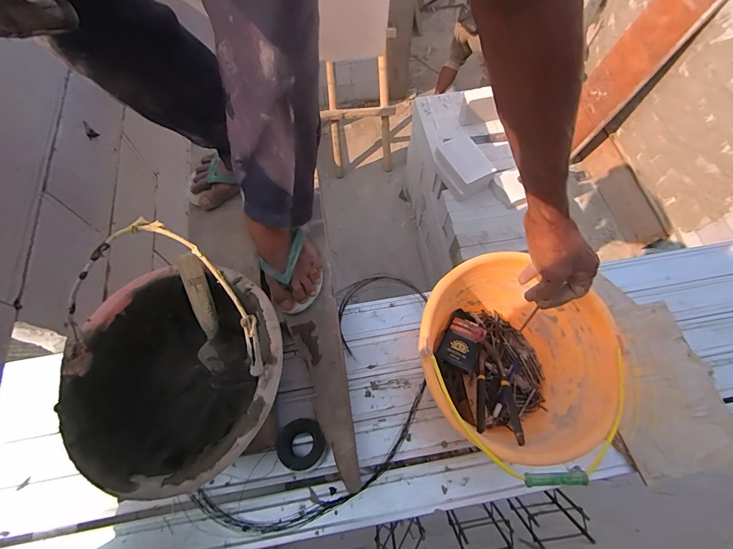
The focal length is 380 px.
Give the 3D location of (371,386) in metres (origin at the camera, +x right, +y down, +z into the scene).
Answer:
(0.010, 0.215, 0.730)

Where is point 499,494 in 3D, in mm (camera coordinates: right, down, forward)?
(224, 371, 642)

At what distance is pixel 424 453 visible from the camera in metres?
0.677

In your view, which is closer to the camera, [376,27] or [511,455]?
[511,455]

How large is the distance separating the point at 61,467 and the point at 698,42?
10.259ft

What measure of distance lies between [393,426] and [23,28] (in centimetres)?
71.2

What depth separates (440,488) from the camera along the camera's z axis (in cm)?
65.3

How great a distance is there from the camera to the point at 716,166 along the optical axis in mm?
2006

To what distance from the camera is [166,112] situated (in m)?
0.570

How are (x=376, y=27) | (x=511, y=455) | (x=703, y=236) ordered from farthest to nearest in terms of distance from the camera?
(x=703, y=236)
(x=376, y=27)
(x=511, y=455)

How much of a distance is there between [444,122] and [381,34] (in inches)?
55.28

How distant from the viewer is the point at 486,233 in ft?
6.262

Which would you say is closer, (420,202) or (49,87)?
(49,87)

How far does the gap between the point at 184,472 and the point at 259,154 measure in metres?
0.419

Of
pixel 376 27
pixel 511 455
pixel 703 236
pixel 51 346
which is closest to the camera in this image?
pixel 511 455

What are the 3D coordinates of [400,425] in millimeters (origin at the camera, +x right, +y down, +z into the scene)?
(62, 279, 699)

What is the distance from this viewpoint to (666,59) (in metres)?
2.137

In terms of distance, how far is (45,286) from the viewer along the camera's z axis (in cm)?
66.6

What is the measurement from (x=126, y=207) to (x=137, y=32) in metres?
0.681

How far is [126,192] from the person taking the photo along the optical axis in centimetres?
105.5

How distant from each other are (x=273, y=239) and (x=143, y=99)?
282 mm

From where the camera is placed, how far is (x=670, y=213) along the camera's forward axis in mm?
2302

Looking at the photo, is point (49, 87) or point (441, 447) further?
point (49, 87)
